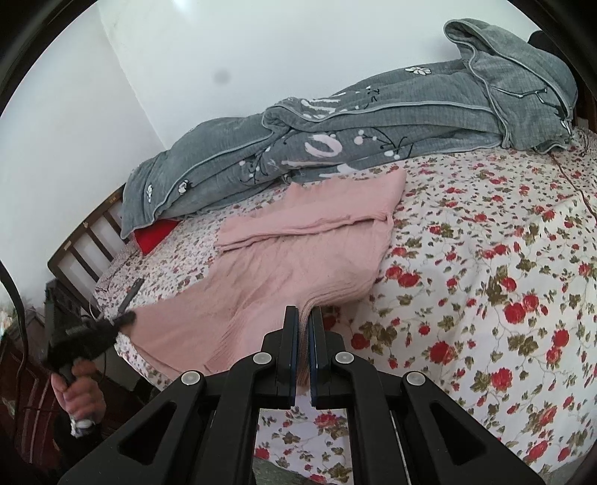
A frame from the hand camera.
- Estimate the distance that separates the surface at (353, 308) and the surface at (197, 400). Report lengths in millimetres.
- Approximately 196 millimetres
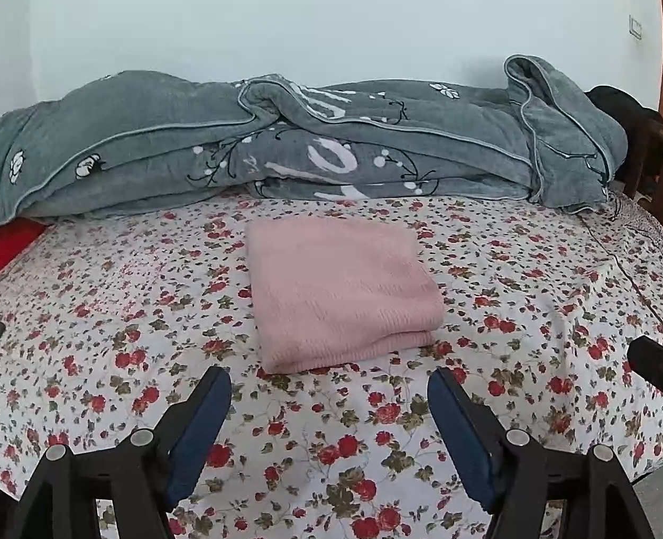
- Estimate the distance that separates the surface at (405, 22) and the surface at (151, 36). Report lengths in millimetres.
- Approximately 720 millimetres
